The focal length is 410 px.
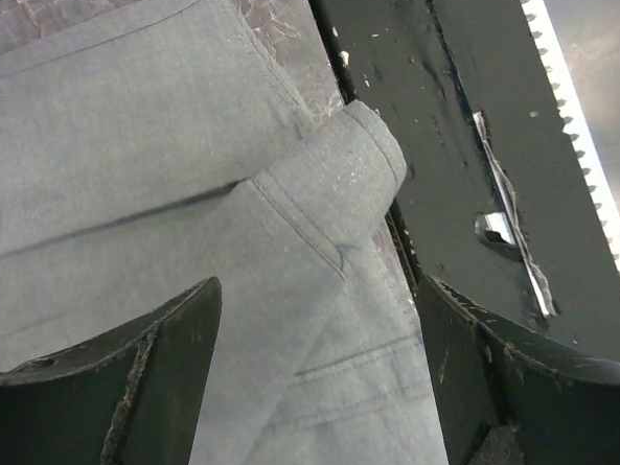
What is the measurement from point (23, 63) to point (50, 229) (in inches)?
3.53

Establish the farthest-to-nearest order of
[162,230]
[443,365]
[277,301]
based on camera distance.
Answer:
[162,230]
[277,301]
[443,365]

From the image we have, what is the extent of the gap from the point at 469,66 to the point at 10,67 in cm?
25.2

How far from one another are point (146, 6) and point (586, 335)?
313 mm

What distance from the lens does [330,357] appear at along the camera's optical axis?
22.5 cm

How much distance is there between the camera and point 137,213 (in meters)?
0.222

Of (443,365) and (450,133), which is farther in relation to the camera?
(450,133)

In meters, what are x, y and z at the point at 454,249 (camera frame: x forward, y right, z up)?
(0.231, 0.082, -0.010)

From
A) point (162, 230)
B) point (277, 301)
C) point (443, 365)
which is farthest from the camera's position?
point (162, 230)

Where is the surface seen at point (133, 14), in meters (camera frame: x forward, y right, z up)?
(0.226, -0.096, 0.119)

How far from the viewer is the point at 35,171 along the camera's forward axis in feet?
0.720

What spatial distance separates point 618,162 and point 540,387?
0.787 feet

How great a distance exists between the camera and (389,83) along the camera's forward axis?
23.3cm

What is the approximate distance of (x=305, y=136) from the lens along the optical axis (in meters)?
0.226

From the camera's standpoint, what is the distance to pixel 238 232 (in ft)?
0.656

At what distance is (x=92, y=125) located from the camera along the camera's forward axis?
0.727 feet

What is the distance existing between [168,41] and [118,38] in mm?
27

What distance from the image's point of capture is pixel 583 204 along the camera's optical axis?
23.7 centimetres

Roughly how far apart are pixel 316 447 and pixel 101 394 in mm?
181

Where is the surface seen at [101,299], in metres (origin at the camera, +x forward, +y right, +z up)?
(0.220, -0.111, -0.036)

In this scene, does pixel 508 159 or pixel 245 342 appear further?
pixel 508 159

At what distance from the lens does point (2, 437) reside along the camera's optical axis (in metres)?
0.055

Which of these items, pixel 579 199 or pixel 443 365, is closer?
pixel 443 365
